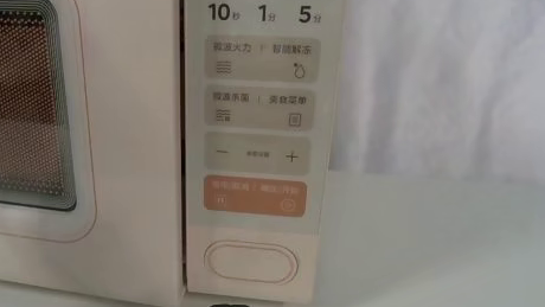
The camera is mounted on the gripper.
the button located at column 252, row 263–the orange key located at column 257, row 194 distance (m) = 0.048
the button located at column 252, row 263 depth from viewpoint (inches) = 11.4
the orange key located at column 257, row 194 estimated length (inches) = 2.3
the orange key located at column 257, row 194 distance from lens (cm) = 27.0
